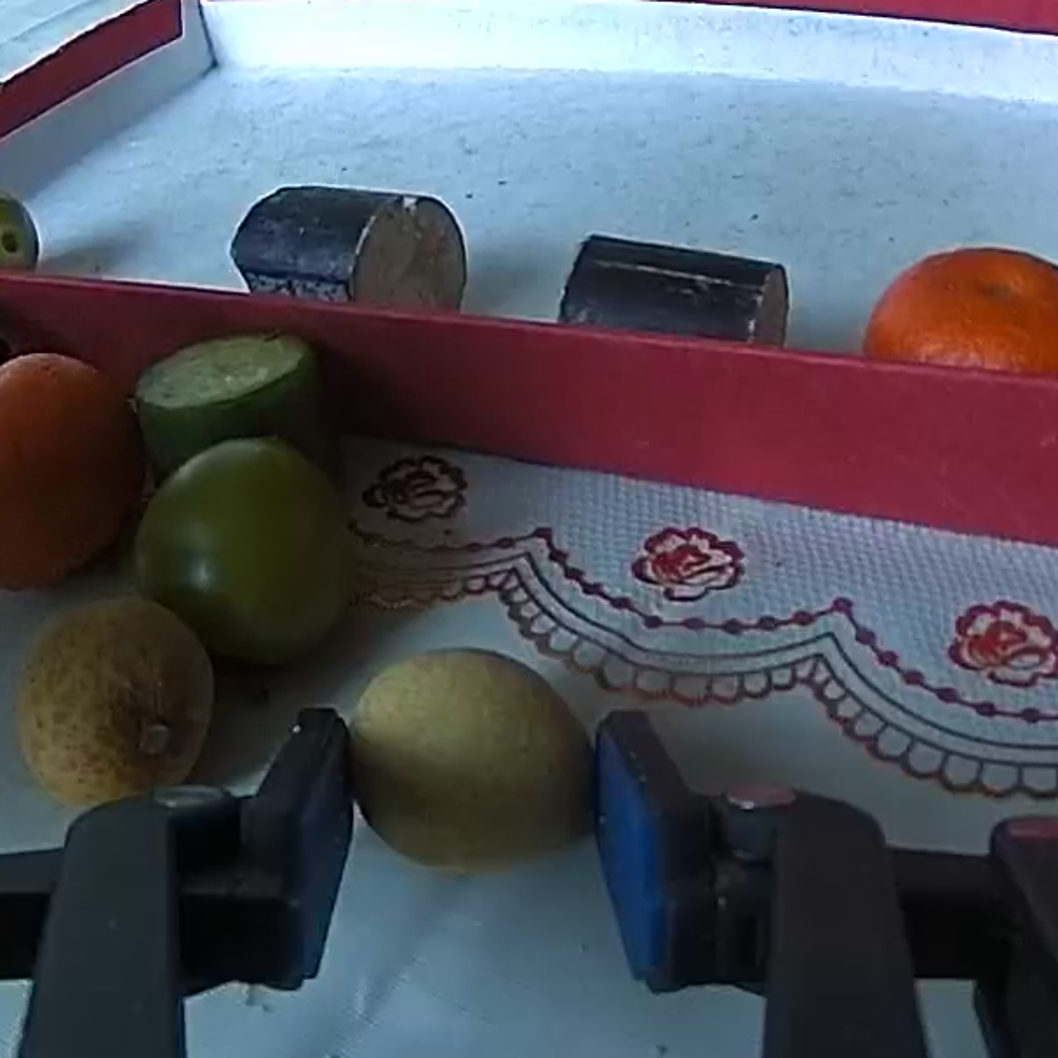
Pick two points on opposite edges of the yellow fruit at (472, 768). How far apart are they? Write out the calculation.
True span ≈ 2.6 cm
Edge pixels: (458, 648), (485, 873)
Apparent span = √((485 − 458)² + (873 − 648)²) = 227 px
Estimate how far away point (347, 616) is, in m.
0.207
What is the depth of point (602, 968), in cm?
14.8
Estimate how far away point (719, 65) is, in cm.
36.4
